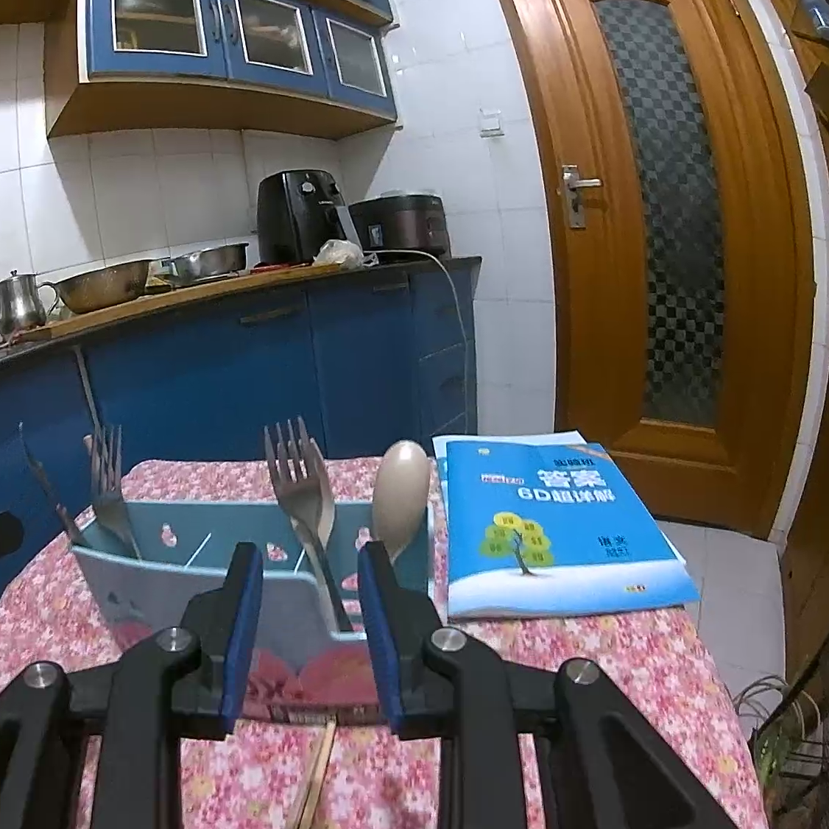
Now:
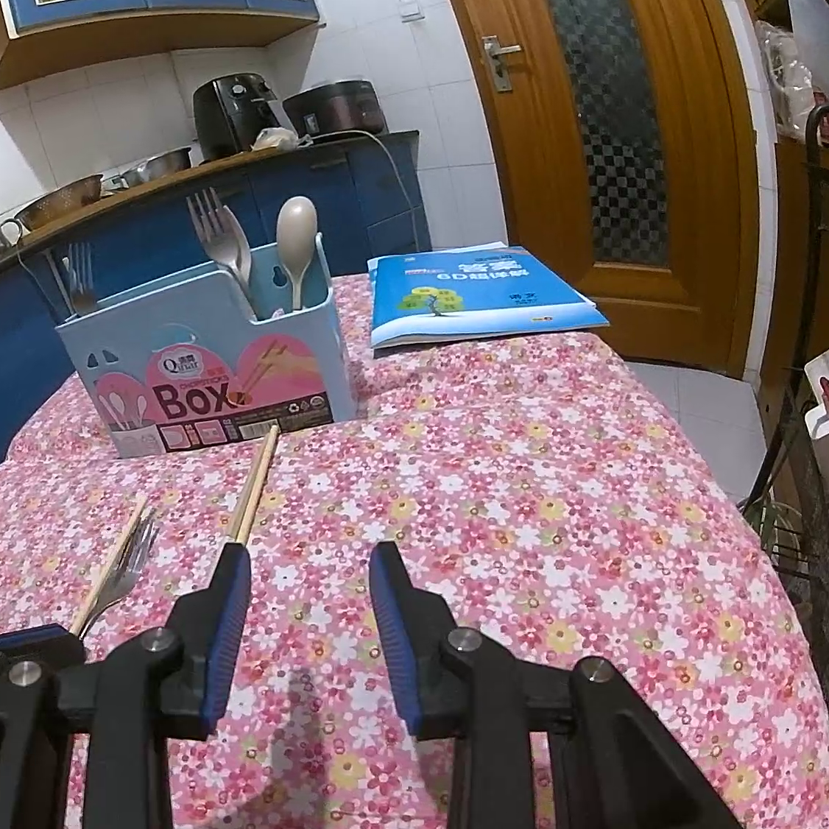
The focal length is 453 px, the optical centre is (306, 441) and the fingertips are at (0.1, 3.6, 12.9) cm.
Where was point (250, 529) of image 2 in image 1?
out of view
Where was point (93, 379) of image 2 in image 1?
[113, 616]
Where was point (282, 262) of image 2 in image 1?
[376, 532]
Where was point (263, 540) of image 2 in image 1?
out of view
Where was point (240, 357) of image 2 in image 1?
[308, 663]
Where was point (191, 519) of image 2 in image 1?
out of view
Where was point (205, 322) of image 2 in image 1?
[274, 625]
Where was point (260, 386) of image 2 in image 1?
[325, 689]
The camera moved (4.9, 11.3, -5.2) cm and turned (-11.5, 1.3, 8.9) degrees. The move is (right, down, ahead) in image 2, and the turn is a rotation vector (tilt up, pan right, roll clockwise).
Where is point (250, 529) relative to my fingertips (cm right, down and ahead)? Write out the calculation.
In image 1: out of view, so can't triangulate
Depth by eye: about 22.5 cm
Right of the camera = (x - centre x) * depth / focal length = (250 - 306) * 22.5 / 453 = -2.8 cm
Down from the camera = (y - centre y) * depth / focal length = (529 - 441) * 22.5 / 453 = 4.4 cm
Offset = (right, down, depth) - fingertips = (-2.8, 4.4, 22.5) - (0.1, 3.6, 12.9) = (-2.9, 0.8, 9.6) cm
If I closed now, would that point be between the fingertips? no
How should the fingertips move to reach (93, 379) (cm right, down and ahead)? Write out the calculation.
In image 1: (113, 616)
Lens distortion: too large to triangulate
Depth by eye: about 29.6 cm
Right of the camera: about -15.3 cm
Down from the camera: about -4.4 cm
Offset = (right, down, depth) - fingertips = (-15.3, -4.4, 29.6) - (0.1, 3.6, 12.9) = (-15.4, -8.0, 16.7) cm
If I closed now, would that point be between the fingertips? no
